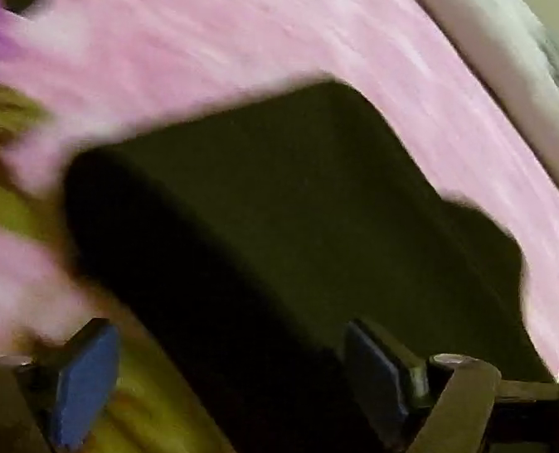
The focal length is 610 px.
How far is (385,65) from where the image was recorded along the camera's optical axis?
0.520m

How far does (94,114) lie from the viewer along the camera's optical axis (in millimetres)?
205

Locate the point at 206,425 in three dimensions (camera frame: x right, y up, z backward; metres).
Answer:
(-0.018, -0.051, -0.152)

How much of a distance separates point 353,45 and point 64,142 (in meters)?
0.349

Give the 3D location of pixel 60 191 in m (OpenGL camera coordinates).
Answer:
(-0.064, 0.010, -0.173)

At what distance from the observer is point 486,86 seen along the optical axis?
2.546 ft

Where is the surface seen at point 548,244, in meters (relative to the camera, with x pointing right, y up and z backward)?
(0.280, -0.022, -0.601)

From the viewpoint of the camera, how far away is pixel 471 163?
548 millimetres

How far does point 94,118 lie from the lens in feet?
0.671

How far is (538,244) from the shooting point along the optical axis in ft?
1.877

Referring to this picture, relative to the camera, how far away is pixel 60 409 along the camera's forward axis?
0.082m

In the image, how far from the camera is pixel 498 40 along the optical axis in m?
0.751

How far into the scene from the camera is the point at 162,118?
0.776 ft

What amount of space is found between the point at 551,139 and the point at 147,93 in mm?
663
